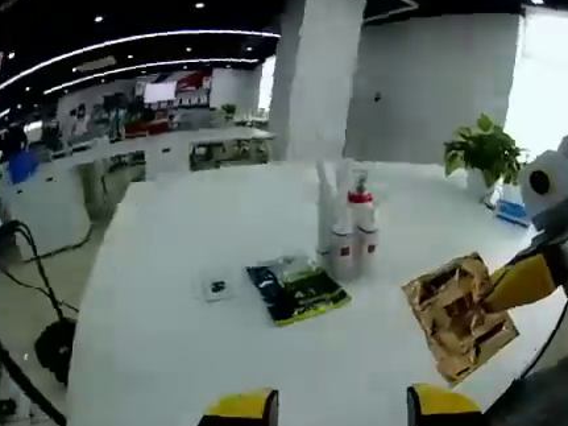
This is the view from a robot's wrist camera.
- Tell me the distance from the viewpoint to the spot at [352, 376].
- It's about 246 millimetres away.
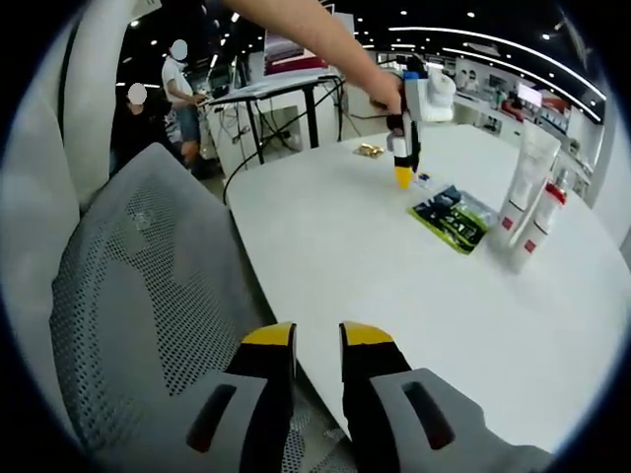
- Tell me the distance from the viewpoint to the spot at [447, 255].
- It's about 238 millimetres away.
